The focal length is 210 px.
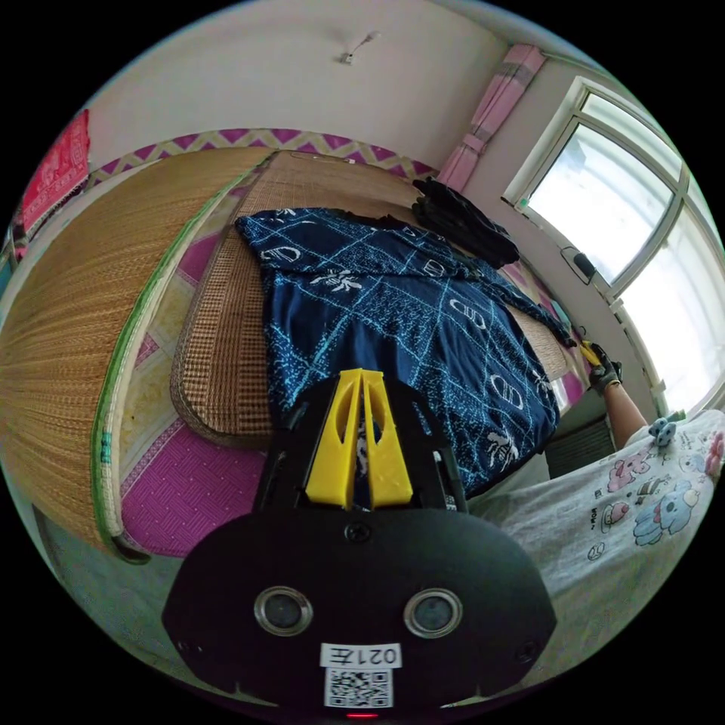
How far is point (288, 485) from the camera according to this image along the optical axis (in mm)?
63

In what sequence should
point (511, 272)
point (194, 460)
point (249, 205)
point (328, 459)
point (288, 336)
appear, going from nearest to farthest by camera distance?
point (328, 459), point (194, 460), point (288, 336), point (249, 205), point (511, 272)

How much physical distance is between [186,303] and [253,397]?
246mm

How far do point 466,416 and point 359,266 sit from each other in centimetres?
39.5

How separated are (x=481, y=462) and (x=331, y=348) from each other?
12.78 inches

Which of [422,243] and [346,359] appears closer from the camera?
[346,359]

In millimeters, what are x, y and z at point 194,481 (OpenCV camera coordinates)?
(-210, 138, 189)

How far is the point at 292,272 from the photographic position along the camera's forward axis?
382 millimetres

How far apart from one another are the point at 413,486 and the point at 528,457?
0.517 m

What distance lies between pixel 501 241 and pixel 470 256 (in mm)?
188

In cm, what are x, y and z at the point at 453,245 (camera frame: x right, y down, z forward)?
(38.0, -53.1, 77.8)

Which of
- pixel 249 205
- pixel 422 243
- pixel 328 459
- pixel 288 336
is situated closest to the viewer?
pixel 328 459

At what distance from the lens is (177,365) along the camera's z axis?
227mm

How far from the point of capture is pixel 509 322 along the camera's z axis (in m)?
0.589

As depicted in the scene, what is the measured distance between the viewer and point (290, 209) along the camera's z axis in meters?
0.515

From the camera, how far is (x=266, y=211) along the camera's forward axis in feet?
1.518

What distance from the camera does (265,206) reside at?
519 mm

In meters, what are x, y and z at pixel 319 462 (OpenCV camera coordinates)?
(-0.017, 0.033, 0.071)

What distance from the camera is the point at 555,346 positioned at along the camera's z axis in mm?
709

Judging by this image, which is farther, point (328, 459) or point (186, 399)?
point (186, 399)

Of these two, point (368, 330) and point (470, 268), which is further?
point (470, 268)

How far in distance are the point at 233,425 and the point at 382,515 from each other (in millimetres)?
246

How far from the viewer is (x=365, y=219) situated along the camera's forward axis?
2.058 feet
